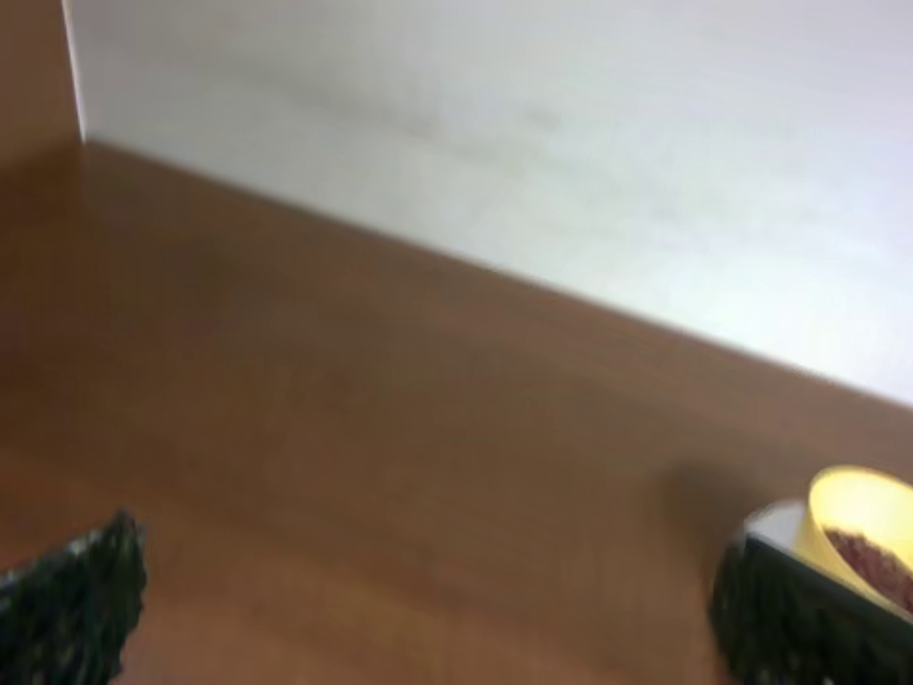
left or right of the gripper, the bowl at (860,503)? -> Right.
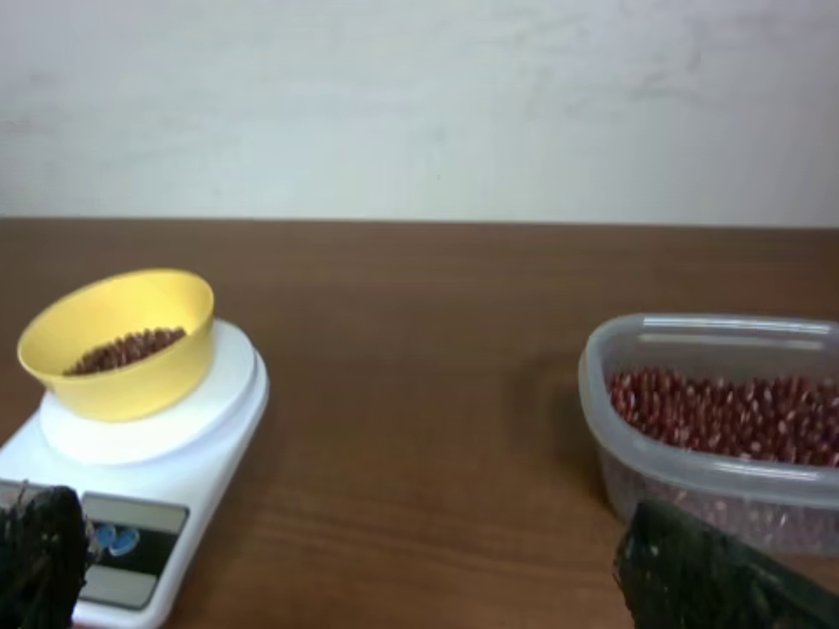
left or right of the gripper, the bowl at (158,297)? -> Left.
